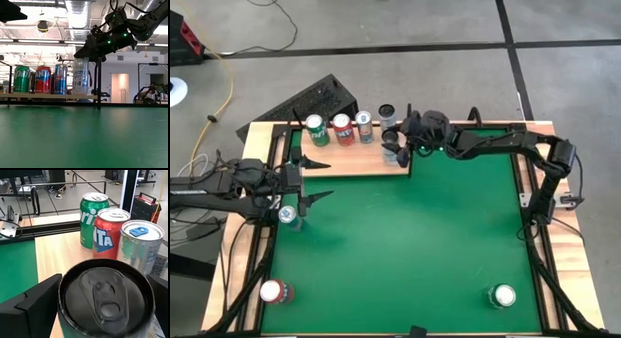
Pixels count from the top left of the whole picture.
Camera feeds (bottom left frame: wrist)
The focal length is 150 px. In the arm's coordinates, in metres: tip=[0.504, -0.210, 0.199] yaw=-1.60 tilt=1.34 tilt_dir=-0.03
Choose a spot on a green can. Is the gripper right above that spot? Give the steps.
Green can: at (91, 214)
Going straight down, the gripper lands at: (105, 280)
Gap right in the picture: about -0.009 m
Gap up in the picture: about 0.222 m
Picture right, in the arm's axes = (cos(yaw), sin(yaw)) = (cos(-1.60), sin(-1.60)) = (-0.029, -1.000)
Picture up, in the arm's axes = (-sin(yaw), cos(yaw)) = (1.000, -0.029)
Move = gap right * picture right + gap up * picture up = -0.009 * (-0.029, -1.000) + 0.222 * (1.000, -0.029) = (0.222, 0.003) m
New position = tip + move = (0.504, -0.210) + (0.222, 0.003) = (0.726, -0.207) m
Distance to move = sqrt(0.222^2 + 0.003^2) = 0.222 m
Lined up (within 0.02 m)? 0.222 >= 0.02, so no
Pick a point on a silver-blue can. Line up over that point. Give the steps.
Silver-blue can: at (140, 244)
Going straight down, the gripper lands at: (105, 280)
Gap right in the picture: about 0.049 m
Gap up in the picture: about 0.075 m
Picture right, in the arm's axes = (cos(yaw), sin(yaw)) = (cos(-1.60), sin(-1.60)) = (-0.029, -1.000)
Picture up, in the arm's axes = (-sin(yaw), cos(yaw)) = (1.000, -0.029)
Move = gap right * picture right + gap up * picture up = 0.049 * (-0.029, -1.000) + 0.075 * (1.000, -0.029) = (0.074, -0.051) m
New position = tip + move = (0.504, -0.210) + (0.074, -0.051) = (0.578, -0.261) m
Distance to move = sqrt(0.074^2 + (-0.051)^2) = 0.090 m
Lined up already (within 0.02 m)? 0.090 >= 0.02, so no
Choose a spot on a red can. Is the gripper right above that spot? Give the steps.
Red can: at (110, 233)
Going straight down, the gripper lands at: (105, 280)
Gap right in the picture: about 0.020 m
Gap up in the picture: about 0.138 m
Picture right, in the arm's axes = (cos(yaw), sin(yaw)) = (cos(-1.60), sin(-1.60)) = (-0.029, -1.000)
Picture up, in the arm's axes = (-sin(yaw), cos(yaw)) = (1.000, -0.029)
Move = gap right * picture right + gap up * picture up = 0.020 * (-0.029, -1.000) + 0.138 * (1.000, -0.029) = (0.137, -0.024) m
New position = tip + move = (0.504, -0.210) + (0.137, -0.024) = (0.641, -0.234) m
Distance to move = sqrt(0.137^2 + (-0.024)^2) = 0.139 m
Lined up (within 0.02 m)? 0.139 >= 0.02, so no
